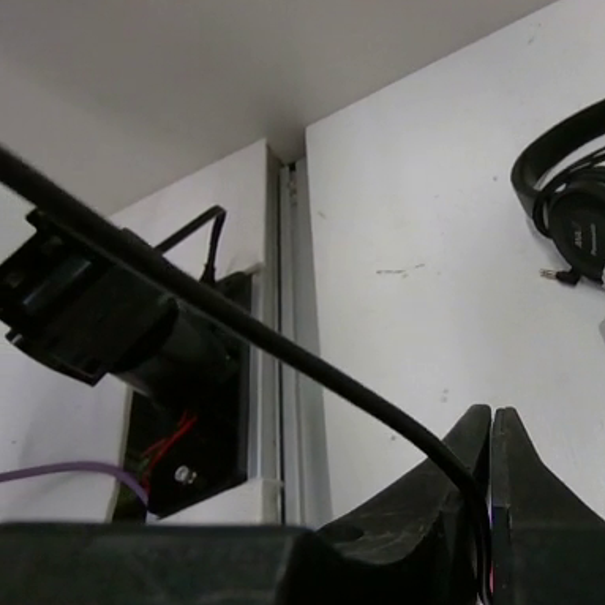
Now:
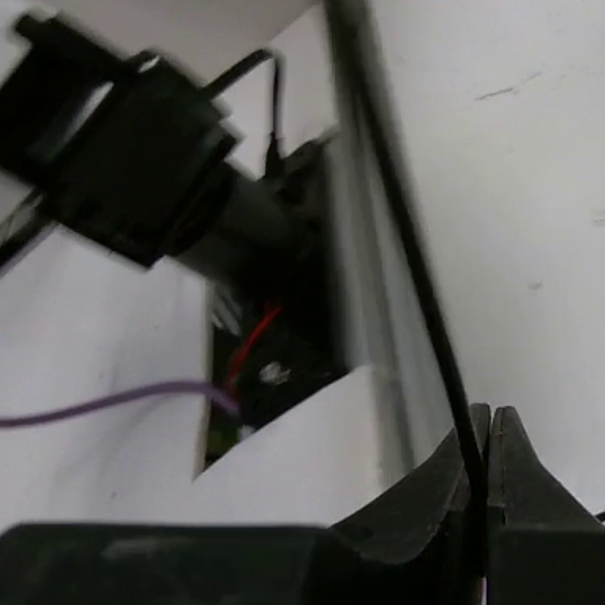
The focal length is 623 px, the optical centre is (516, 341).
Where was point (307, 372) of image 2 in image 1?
[212, 476]
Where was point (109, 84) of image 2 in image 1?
[88, 262]
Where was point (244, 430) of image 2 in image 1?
[149, 517]
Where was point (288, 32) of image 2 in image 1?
[232, 159]
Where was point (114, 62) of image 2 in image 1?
[96, 249]
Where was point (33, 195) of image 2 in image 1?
[12, 334]
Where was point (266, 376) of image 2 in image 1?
[178, 476]
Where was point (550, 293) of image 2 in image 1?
[401, 445]
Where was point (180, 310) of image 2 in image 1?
[102, 395]
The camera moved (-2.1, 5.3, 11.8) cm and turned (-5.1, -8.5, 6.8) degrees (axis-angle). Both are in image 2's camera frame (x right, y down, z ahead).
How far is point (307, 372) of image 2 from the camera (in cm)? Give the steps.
Same point in image 1: (212, 476)
Lens distortion: small
Without the rotation = (212, 476) rotated by (5.1, 8.5, -6.8) degrees = (337, 440)
Shift in y = 440 - 372 = 68 px
Pixels from centre = 440 - 341 = 99 px
Depth = (focal length · move down - pixels from centre · move ahead) / shift = (623 · 5.3 - 99 · 11.8) / 68 = (3301.9 - 1168.2) / 68 = 2133.7 / 68 = 31.4 cm
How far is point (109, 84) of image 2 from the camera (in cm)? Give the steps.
Same point in image 1: (88, 262)
Lens distortion: too large to triangulate
Depth by eye ≈ 25.0 cm
